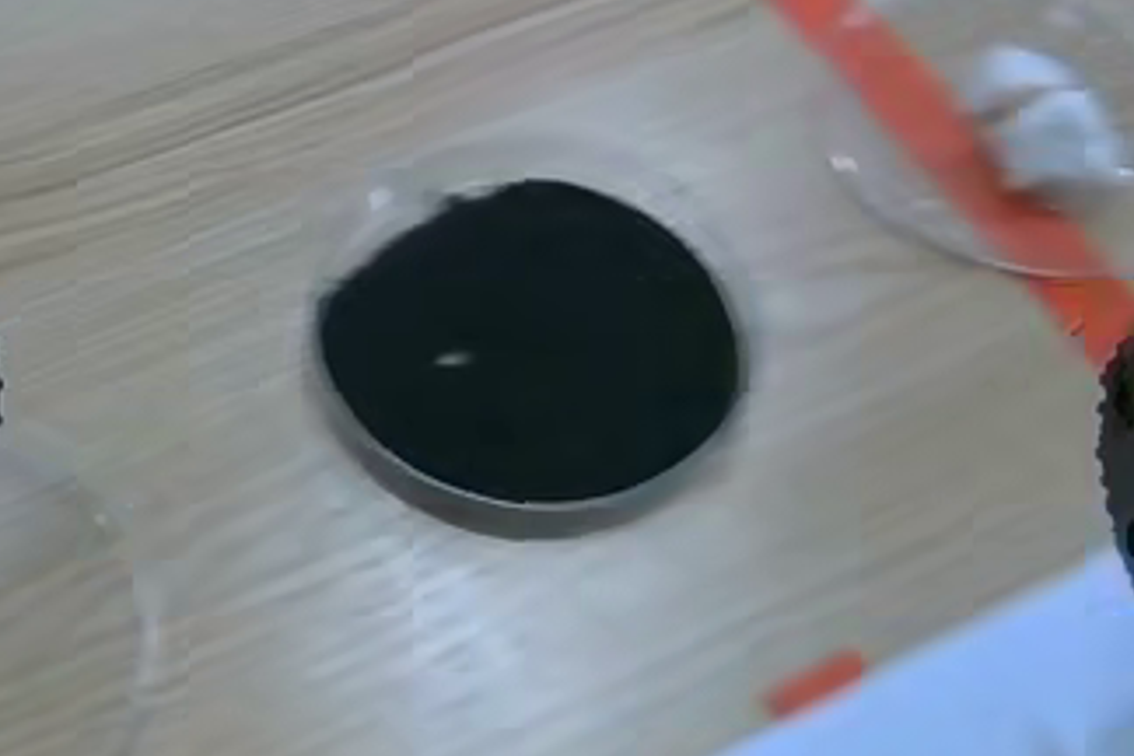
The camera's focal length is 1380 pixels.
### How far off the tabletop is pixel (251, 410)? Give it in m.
0.000m.

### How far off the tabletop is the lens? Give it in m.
0.228m.

